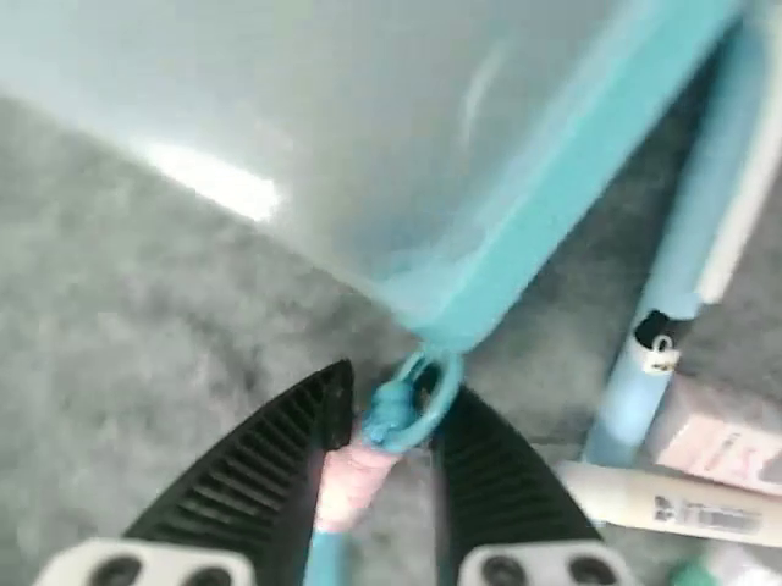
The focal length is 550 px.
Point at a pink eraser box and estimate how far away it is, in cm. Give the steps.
Position in the image: (717, 434)
Endpoints: (710, 478), (735, 391)
Size in the image = √((735 - 710)² + (478 - 391)²) = 91 px
Real size ≈ 2.0 cm
Depth = focal length · real size / size in the image = 550 · 2.0 / 91 = 12.1 cm
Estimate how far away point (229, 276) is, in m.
0.113
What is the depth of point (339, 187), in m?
0.104
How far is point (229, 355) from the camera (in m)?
0.122
